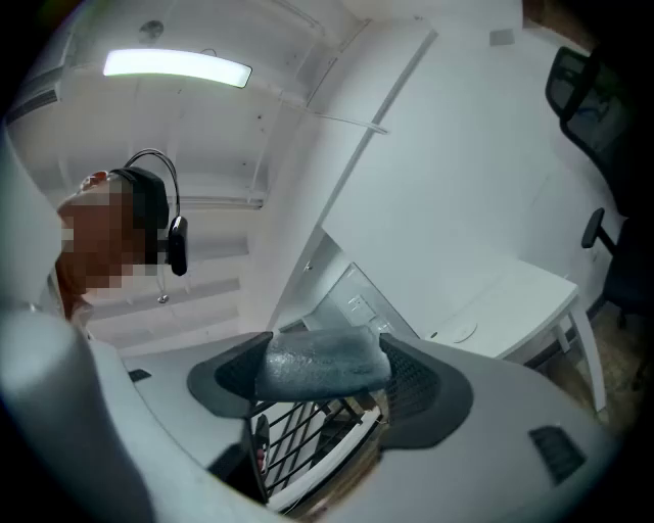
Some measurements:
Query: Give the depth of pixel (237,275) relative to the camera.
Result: It's 408.1 centimetres away.
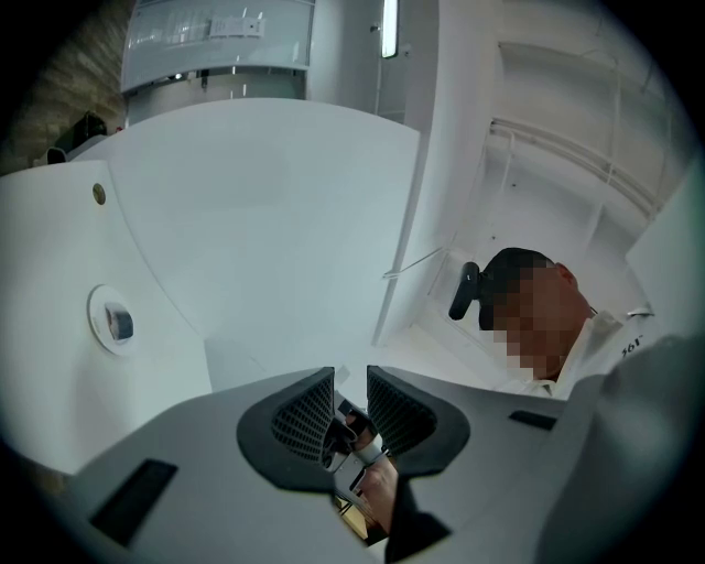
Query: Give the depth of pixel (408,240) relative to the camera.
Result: It's 120.8 centimetres away.
